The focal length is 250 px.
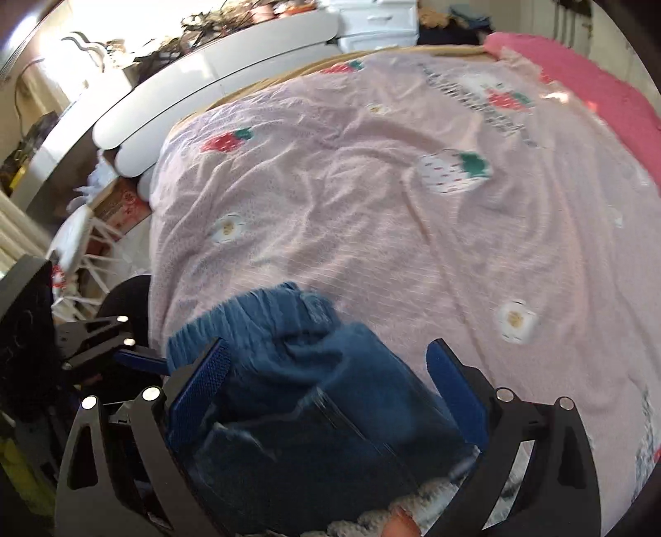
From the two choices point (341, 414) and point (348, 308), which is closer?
point (341, 414)

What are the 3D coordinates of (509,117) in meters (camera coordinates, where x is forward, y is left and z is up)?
(0.240, -0.259, 0.220)

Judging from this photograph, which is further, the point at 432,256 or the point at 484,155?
the point at 484,155

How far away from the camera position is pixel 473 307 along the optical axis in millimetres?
158

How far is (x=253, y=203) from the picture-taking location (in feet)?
0.73

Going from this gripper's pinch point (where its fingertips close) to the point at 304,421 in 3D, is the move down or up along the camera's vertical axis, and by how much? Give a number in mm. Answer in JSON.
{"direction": "down", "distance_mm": 32}

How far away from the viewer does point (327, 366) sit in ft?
0.36

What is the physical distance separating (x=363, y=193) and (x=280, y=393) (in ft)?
0.56

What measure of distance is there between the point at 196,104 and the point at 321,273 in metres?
1.08

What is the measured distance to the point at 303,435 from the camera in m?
0.10

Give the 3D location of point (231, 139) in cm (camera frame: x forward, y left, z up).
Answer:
(26.8, 11.9, 16.5)

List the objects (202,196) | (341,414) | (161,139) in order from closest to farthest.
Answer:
1. (341,414)
2. (202,196)
3. (161,139)

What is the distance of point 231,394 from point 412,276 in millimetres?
139

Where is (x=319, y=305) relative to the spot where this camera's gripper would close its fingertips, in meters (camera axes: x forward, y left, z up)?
(0.003, 0.005, 0.019)

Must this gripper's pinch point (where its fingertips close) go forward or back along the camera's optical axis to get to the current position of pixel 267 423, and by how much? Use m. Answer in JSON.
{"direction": "back", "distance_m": 0.028}

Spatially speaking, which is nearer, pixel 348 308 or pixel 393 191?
pixel 348 308

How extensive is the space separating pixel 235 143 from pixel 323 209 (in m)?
0.16

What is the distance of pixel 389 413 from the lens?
102mm

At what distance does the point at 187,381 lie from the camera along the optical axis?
75mm

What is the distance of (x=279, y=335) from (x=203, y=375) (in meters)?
0.04

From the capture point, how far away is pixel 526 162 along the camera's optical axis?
0.654 feet

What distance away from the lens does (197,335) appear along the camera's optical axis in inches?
4.94

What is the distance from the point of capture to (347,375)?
10.5 cm

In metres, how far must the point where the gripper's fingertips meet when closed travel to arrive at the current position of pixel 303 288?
0.06

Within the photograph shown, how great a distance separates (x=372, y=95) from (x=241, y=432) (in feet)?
1.24

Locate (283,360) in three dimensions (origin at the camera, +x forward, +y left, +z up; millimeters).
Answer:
(110, 20, -41)

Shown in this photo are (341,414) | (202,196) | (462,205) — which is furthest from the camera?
(202,196)
